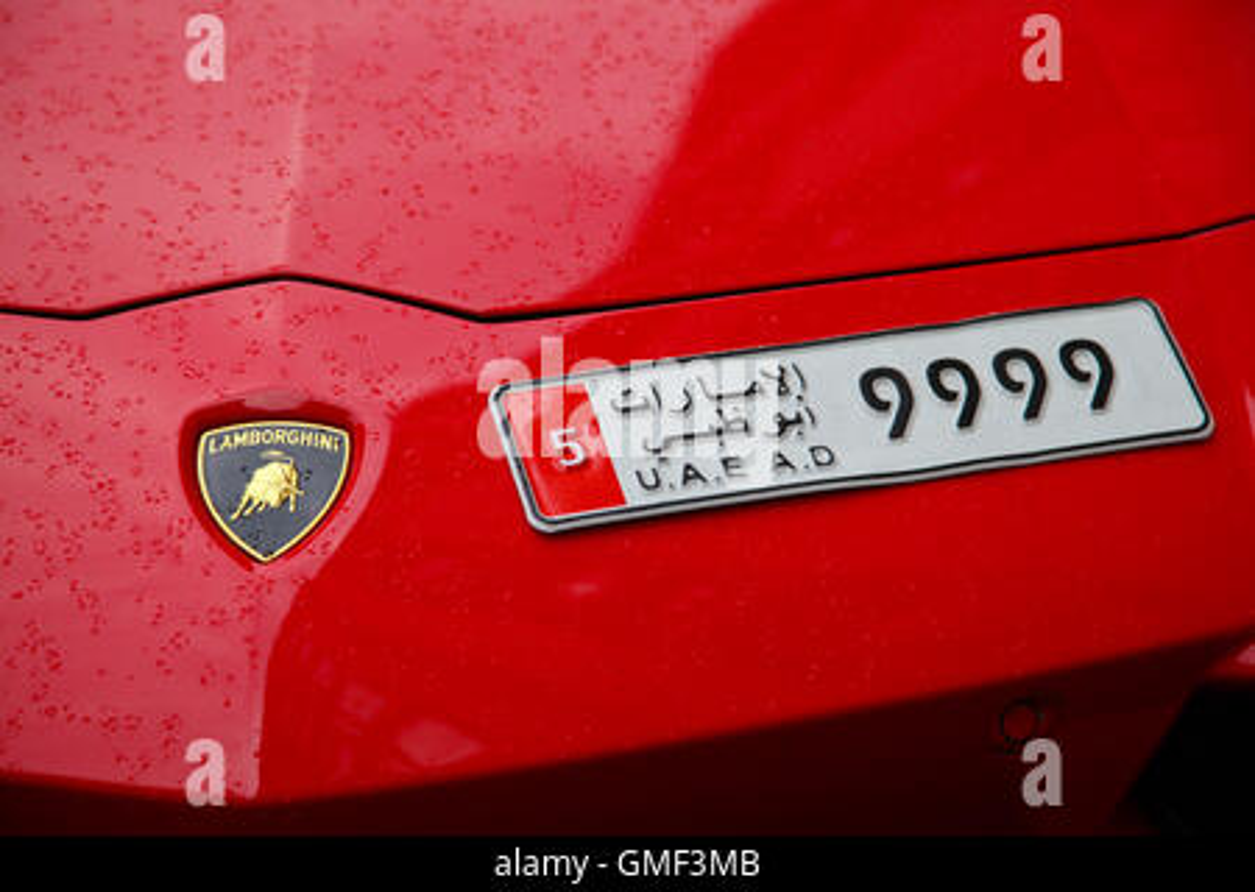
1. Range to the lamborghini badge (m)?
1.086
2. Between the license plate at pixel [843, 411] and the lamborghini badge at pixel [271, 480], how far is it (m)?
0.291
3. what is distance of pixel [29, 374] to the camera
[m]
1.120
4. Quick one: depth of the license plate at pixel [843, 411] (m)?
1.105
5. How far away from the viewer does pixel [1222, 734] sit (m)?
1.152
